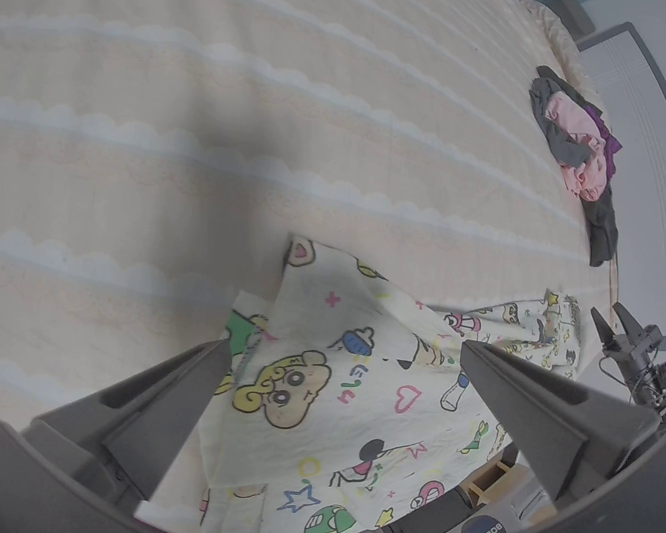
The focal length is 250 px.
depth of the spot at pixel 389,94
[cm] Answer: Approximately 18.5 cm.
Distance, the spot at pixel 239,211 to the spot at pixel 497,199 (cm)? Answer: That's roughly 27.9 cm.
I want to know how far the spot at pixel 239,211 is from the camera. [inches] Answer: Approximately 5.5 in.
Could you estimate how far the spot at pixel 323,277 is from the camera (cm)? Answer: Its depth is about 13.4 cm.
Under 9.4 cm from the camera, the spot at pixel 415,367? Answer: no
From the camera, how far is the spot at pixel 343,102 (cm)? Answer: It's 16.6 cm away.
